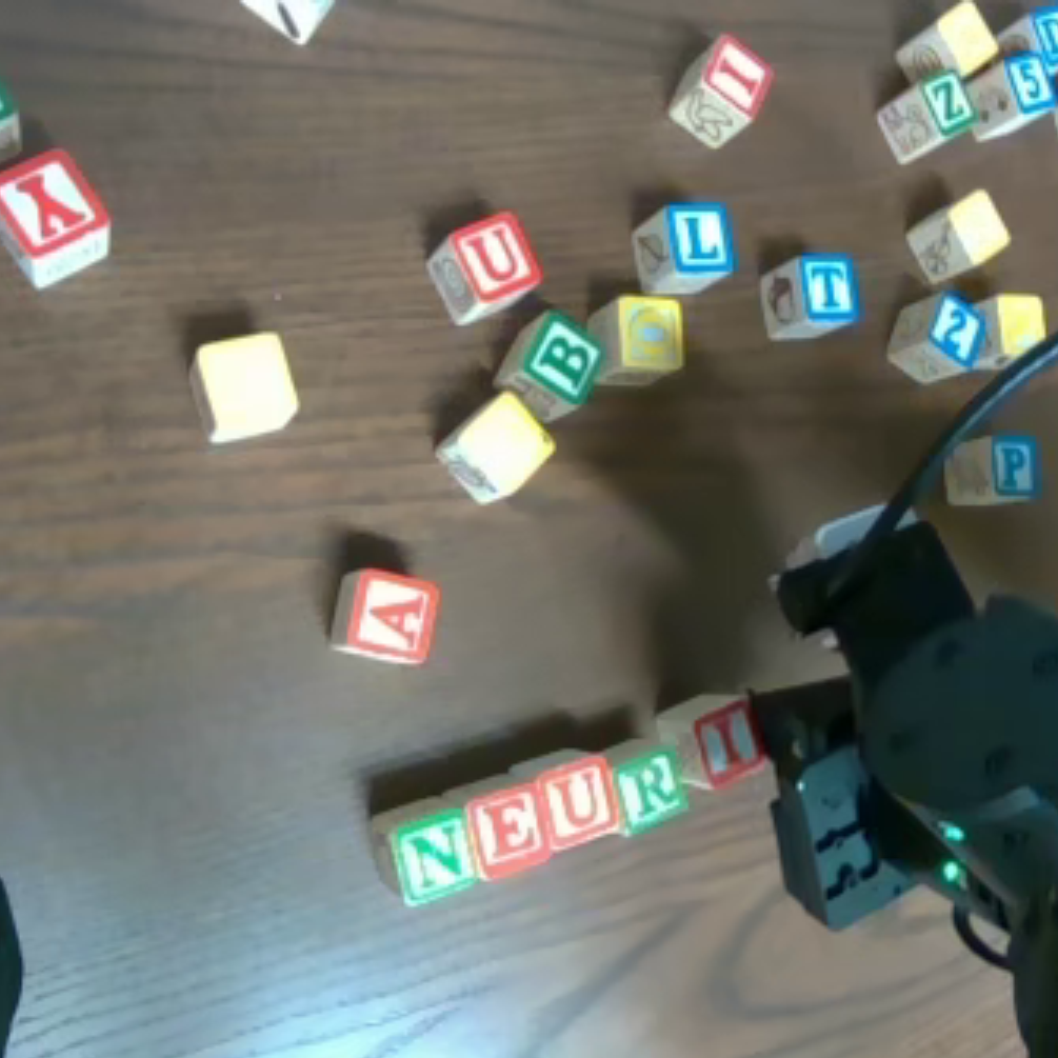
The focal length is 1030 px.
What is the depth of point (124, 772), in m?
0.368
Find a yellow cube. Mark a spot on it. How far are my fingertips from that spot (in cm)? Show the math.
Where the fingertips would meet: pixel (496, 932), depth: about 9.5 cm
Yellow cube: pixel (241, 383), depth: about 36.5 cm
Forward = object depth - fingertip depth = 36.5 - 9.5 = 27.0 cm
Right of the fingertips: about -9.3 cm
Down from the fingertips: about -10.0 cm
Straight-line distance = sqrt(forward^2 + right^2 + down^2) = sqrt(27.0^2 + (-9.3)^2 + (-10.0)^2) = 30.3 cm
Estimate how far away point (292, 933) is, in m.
0.385
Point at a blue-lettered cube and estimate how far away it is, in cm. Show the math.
Position in the image: (810, 301)
Edge pixels: (761, 303), (858, 287)
Apparent span = sqrt((858 - 761)^2 + (303 - 287)^2) = 98 px
True span: about 4.3 cm
Distance from the camera = focal length * true span / apparent span = 1030 * 4.3 / 98 = 45.2 cm
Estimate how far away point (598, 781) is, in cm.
40.3
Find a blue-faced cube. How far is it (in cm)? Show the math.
Position in the image: (683, 254)
Edge pixels: (635, 259), (731, 239)
Apparent span = sqrt((731 - 635)^2 + (259 - 239)^2) = 98 px
True span: about 4.2 cm
Distance from the camera = focal length * true span / apparent span = 1030 * 4.2 / 98 = 44.1 cm
